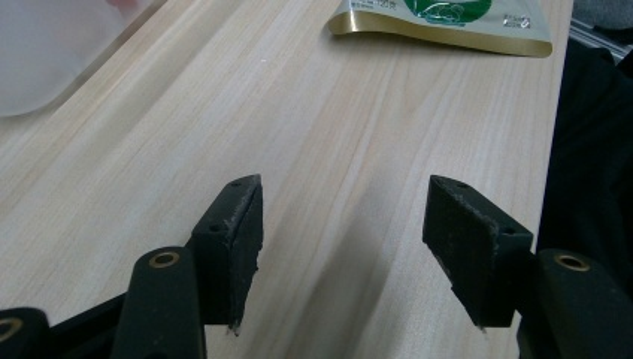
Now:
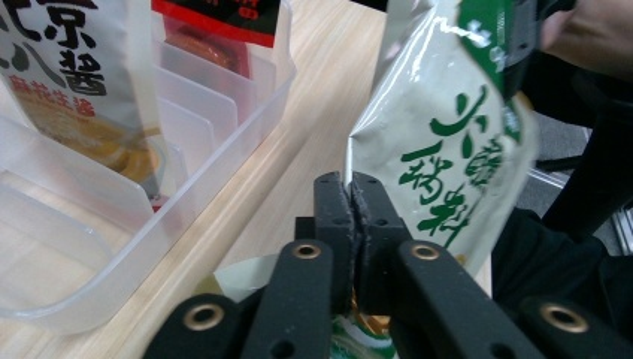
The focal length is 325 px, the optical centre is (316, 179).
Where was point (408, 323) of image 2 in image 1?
on the gripper
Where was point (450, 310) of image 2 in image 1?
on the gripper
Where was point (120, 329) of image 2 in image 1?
[67, 124]
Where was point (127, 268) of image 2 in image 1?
[37, 19]
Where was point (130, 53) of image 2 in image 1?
out of view
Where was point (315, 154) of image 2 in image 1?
out of view
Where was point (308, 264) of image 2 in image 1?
on the gripper
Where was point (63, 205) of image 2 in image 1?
out of view
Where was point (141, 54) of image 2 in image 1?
out of view
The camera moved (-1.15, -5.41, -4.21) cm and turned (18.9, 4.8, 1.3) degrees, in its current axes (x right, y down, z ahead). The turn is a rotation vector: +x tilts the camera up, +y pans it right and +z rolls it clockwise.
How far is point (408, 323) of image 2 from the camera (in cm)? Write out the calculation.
Match in image 1: it moves with the camera, so can't triangulate
Depth ≈ 6.9 cm
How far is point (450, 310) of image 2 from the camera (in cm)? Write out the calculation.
Match in image 1: it moves with the camera, so can't triangulate
Depth ≈ 5.5 cm
